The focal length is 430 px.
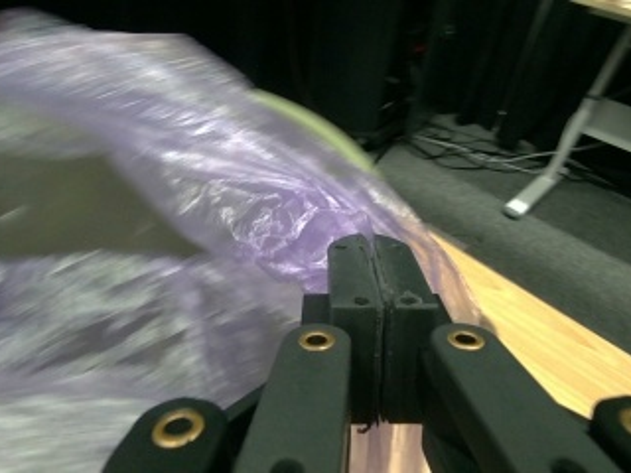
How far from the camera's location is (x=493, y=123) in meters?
2.057

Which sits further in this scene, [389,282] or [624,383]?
[624,383]

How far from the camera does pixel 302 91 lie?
1.748 meters

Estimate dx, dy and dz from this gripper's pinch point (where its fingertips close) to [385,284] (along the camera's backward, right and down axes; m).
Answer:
(0.025, 0.002, 0.003)

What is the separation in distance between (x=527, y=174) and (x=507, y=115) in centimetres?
30.2

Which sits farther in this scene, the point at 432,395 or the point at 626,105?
the point at 626,105

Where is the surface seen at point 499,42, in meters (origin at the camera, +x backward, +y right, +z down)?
(-1.851, 0.812, -0.854)

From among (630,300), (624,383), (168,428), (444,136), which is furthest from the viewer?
(444,136)

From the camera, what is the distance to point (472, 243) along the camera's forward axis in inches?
57.94

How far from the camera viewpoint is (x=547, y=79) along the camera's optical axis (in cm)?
176.5

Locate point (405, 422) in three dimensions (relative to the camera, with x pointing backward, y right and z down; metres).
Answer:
(-0.080, 0.017, 0.035)

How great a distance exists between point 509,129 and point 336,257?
2096mm

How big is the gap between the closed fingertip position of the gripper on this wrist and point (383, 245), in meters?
0.008

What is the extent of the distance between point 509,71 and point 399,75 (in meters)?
0.605

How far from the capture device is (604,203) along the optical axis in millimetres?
1720

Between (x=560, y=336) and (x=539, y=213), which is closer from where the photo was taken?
(x=560, y=336)

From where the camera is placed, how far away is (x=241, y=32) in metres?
1.458

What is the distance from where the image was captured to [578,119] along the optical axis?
5.235 ft

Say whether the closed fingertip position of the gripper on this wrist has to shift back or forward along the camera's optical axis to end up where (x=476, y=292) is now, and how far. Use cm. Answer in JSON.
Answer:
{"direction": "forward", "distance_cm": 29.2}

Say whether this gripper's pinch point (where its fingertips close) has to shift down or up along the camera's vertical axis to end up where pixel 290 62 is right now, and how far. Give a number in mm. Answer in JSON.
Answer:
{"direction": "up", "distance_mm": 682}

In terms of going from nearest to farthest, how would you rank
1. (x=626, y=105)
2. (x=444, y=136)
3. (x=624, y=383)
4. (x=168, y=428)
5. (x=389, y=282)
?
(x=168, y=428), (x=389, y=282), (x=624, y=383), (x=626, y=105), (x=444, y=136)

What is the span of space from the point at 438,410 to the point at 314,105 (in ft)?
5.837

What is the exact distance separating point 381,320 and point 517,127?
2100mm

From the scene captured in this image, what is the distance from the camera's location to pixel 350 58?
1.568m

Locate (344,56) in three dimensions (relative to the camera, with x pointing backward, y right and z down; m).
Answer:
(-1.575, 0.107, -0.665)

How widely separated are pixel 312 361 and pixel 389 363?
0.021 meters

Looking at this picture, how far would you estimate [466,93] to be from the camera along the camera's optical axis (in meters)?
2.029
